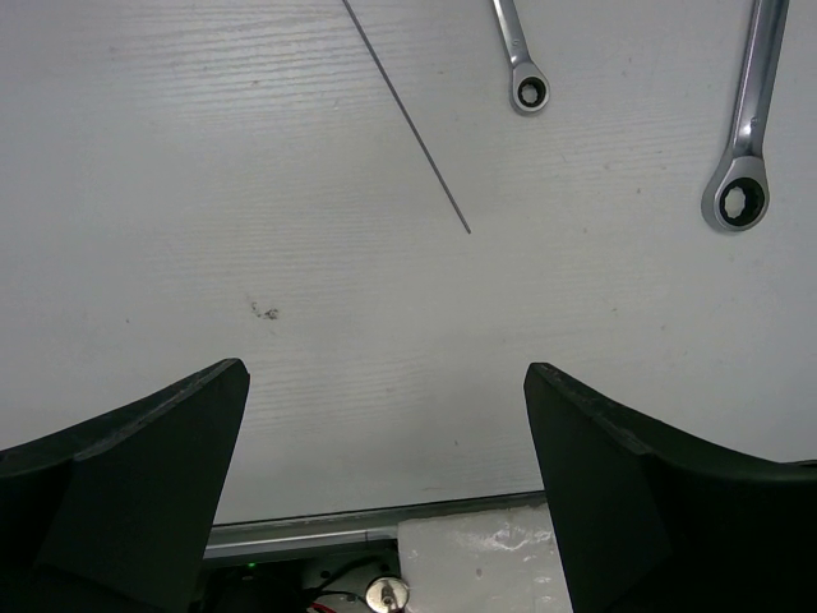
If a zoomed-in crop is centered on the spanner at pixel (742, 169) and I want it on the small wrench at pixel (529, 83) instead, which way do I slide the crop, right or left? left
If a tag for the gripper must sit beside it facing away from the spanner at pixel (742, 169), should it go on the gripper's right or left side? left
